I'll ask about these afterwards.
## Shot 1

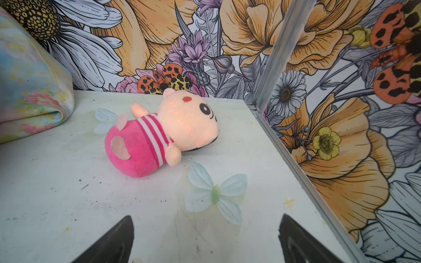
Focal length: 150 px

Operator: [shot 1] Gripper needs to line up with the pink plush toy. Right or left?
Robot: left
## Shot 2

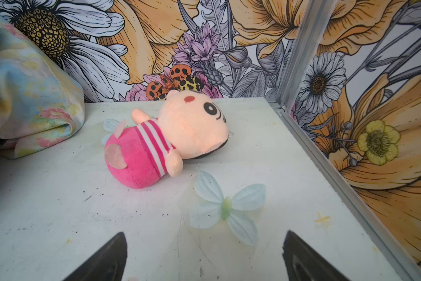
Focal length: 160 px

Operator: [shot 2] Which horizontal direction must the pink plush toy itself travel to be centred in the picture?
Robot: right
